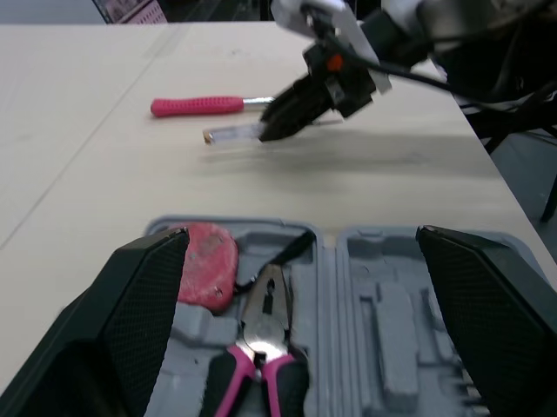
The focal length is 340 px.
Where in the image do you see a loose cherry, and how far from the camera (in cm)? I'd need a view that shows the loose cherry, and this one doesn't.
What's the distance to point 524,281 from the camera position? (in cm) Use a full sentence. The distance between the lens and point 524,281 is 6.4 cm.
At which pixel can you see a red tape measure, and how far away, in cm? 204,274, 21.4 cm
